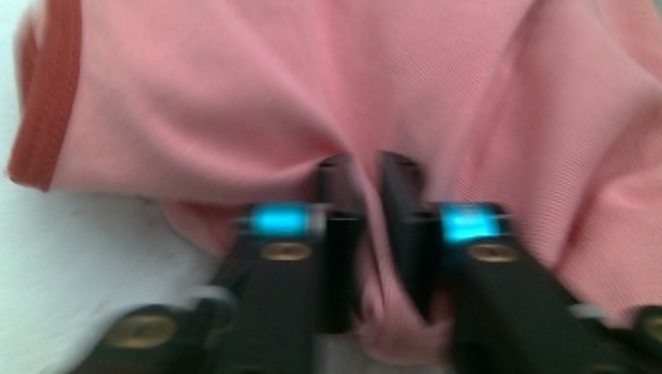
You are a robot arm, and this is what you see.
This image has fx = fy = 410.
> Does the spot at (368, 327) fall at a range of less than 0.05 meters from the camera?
no
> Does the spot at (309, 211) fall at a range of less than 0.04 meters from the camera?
no
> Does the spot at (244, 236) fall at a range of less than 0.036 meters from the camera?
no
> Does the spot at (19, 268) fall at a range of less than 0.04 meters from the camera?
no
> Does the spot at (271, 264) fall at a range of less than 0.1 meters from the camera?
yes
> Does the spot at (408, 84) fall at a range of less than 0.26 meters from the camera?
yes
